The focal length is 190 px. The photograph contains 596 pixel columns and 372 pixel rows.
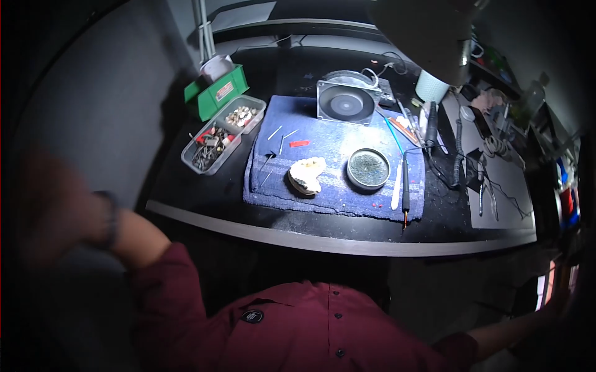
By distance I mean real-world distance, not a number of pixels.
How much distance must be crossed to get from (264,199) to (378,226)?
0.213 metres

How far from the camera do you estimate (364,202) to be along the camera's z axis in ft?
1.089

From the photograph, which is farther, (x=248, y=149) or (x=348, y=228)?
(x=248, y=149)

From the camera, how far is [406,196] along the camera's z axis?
1.051 ft

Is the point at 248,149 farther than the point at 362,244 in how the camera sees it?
Yes

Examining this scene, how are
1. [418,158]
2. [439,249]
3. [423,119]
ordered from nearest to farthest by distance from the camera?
[439,249]
[418,158]
[423,119]

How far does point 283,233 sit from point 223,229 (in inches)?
4.46

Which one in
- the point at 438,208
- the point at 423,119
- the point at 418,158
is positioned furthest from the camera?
the point at 423,119

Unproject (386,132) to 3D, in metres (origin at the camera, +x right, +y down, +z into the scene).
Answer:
(0.194, -0.107, 0.397)

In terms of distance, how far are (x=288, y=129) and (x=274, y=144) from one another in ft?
0.164

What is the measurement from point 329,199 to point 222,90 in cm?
38.4

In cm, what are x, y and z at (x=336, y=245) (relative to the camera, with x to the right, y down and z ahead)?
(6.0, 11.2, 30.6)

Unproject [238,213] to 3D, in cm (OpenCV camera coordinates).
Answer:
(-11.7, 6.4, 34.1)

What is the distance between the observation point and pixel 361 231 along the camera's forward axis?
315 millimetres

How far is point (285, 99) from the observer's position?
1.475 feet

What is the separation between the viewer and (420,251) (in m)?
0.286

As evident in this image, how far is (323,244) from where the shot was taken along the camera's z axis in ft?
1.007

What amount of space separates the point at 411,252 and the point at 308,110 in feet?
1.240

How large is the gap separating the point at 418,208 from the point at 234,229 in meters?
0.347

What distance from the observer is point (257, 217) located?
1.102 ft

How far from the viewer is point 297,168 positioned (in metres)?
0.350

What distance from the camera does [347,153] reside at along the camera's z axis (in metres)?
0.380
